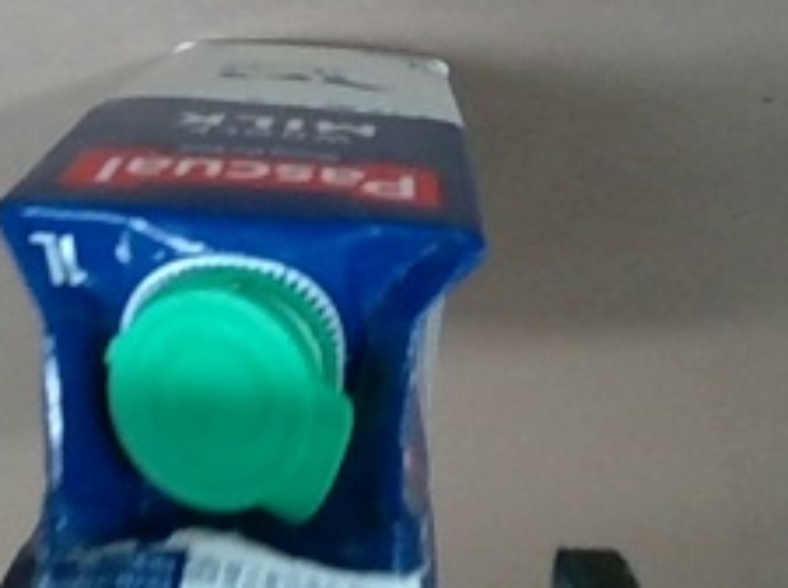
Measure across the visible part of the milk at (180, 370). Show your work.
Real size ≈ 5.6 cm
Edge pixels: (42, 363), (426, 384)
Size in the image = √((426 - 42)² + (384 - 363)²) = 385 px
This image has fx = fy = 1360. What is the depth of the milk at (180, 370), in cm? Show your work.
Depth = focal length · real size / size in the image = 1360 · 5.6 / 385 = 19.8 cm
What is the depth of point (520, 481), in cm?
39.2
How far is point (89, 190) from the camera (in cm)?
20.3
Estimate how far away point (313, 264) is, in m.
0.192
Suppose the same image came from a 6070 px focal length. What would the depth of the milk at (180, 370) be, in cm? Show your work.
Depth = focal length · real size / size in the image = 6070 · 5.6 / 385 = 88.3 cm
